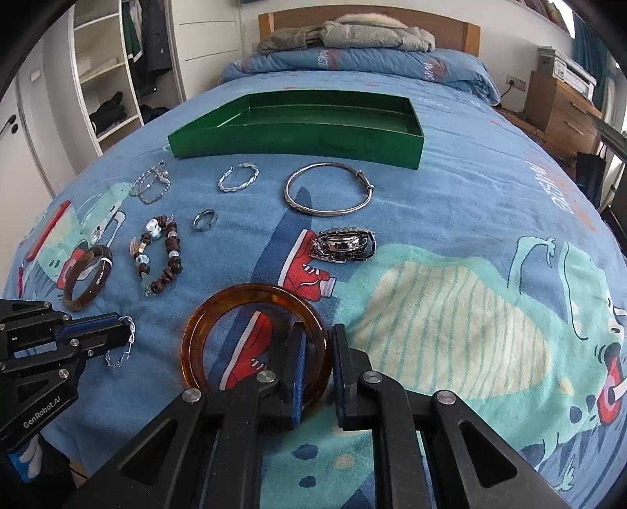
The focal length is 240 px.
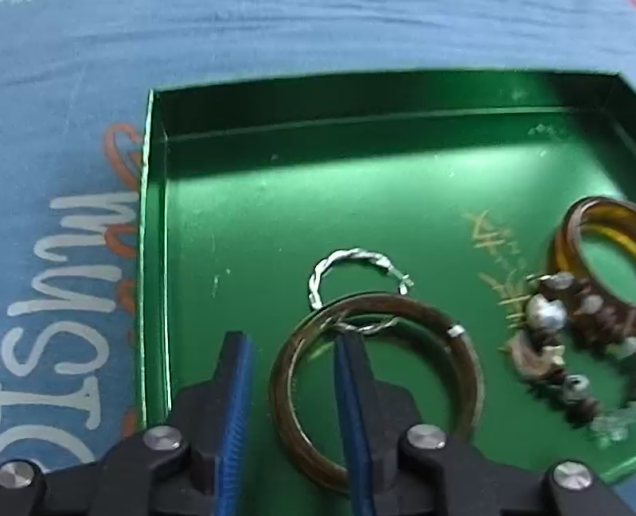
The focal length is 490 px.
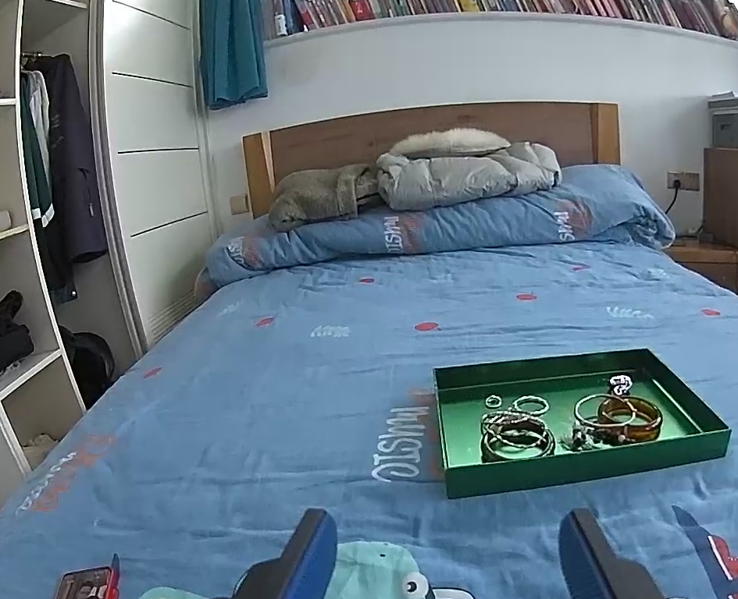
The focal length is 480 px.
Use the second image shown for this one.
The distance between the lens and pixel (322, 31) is 32.8 cm.
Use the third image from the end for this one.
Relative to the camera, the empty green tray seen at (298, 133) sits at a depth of 20.6 cm.
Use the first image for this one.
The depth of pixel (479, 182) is 19.7 cm.
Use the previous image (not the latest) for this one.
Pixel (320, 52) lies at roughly 30.8 cm from the camera.
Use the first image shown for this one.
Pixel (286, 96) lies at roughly 35.3 cm from the camera.
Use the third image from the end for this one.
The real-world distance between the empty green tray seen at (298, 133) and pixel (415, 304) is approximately 18.5 cm.
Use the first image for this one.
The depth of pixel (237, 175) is 20.8 cm.
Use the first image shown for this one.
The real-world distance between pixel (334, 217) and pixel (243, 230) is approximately 6.4 cm.
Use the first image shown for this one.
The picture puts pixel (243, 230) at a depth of 16.0 cm.
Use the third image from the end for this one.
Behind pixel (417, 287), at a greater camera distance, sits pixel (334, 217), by 4.0 cm.
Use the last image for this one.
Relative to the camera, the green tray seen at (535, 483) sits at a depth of 39.4 cm.
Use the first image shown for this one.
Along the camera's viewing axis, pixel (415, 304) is 11.9 cm out.
